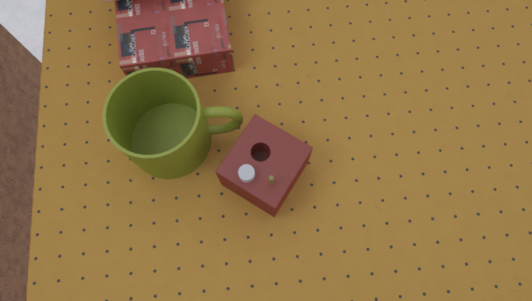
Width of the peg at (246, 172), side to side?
Roughly 0.6 inches
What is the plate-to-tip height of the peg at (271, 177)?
Roughly 0.8 inches
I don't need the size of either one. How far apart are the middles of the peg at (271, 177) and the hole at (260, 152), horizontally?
Roughly 1.2 inches
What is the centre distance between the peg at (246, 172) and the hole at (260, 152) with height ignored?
Roughly 1.0 inches
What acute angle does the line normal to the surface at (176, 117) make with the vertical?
Roughly 0°
